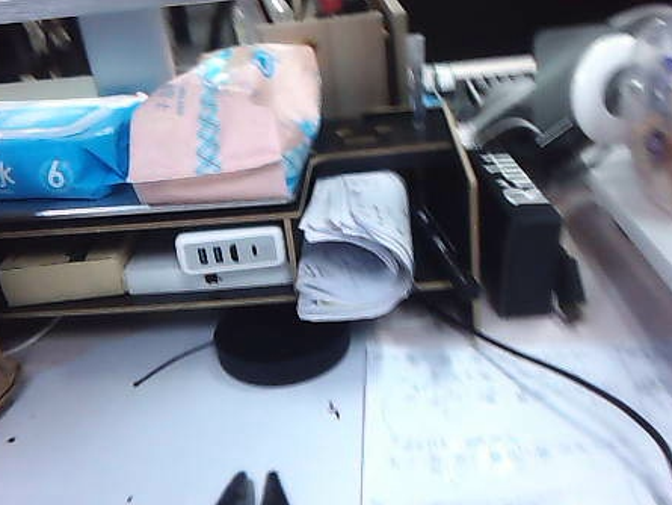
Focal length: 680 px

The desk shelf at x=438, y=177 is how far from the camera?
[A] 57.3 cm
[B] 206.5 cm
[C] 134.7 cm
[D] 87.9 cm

[A]

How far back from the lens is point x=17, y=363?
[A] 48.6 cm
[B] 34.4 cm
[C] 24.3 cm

[A]

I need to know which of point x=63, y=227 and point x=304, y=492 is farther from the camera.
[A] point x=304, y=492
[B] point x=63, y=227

[B]

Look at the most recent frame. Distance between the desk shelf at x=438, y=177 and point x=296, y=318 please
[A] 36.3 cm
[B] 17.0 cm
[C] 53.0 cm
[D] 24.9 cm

[B]

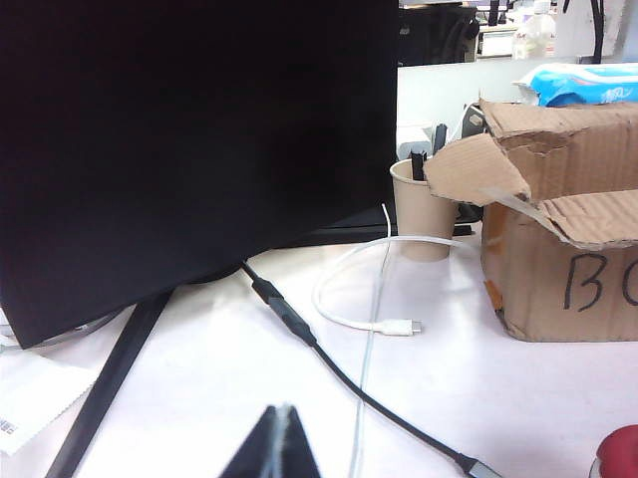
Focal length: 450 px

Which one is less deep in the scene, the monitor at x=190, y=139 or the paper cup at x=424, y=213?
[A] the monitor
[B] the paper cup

[A]

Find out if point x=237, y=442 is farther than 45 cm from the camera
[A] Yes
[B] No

[B]

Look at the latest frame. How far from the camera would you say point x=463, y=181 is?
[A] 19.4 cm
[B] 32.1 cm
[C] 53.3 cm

[B]

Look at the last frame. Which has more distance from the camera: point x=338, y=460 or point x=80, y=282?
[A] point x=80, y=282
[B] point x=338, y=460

[A]

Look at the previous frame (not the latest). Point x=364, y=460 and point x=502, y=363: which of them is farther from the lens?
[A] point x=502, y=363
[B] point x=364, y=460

[A]

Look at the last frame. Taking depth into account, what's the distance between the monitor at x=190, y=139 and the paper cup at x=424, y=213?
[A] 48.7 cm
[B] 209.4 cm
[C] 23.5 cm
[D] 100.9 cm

[C]

